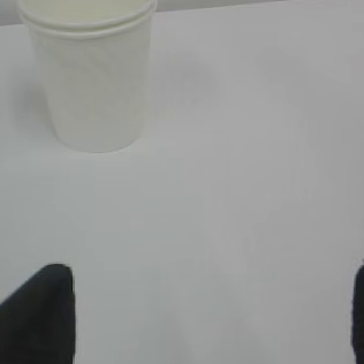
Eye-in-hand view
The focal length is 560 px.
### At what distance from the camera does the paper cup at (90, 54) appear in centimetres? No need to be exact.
28 cm

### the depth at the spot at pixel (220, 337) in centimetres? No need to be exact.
25 cm

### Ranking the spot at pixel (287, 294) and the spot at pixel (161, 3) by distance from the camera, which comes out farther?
the spot at pixel (161, 3)

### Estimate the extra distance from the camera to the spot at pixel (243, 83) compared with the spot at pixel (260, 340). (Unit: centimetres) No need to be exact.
16 cm

